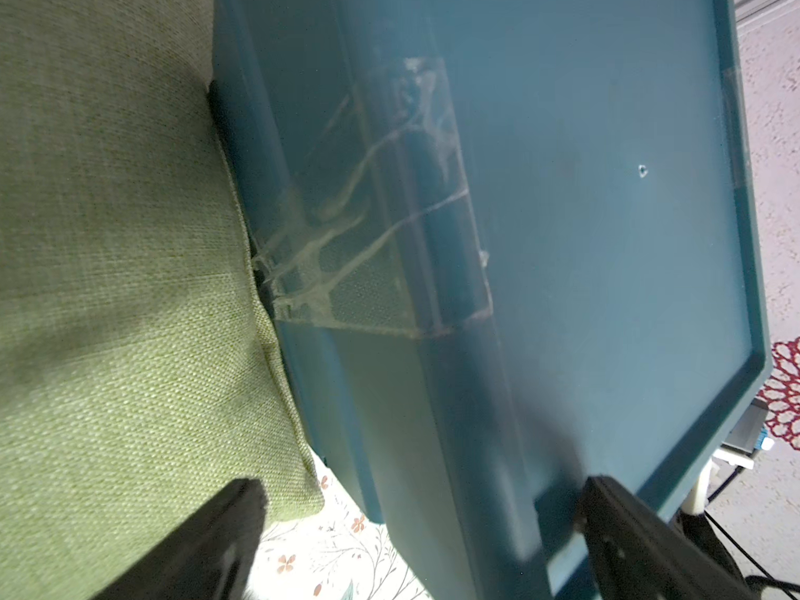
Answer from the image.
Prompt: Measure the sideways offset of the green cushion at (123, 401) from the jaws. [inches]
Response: Probably 4.3 in to the left.

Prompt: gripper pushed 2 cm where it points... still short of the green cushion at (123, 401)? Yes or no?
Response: Yes

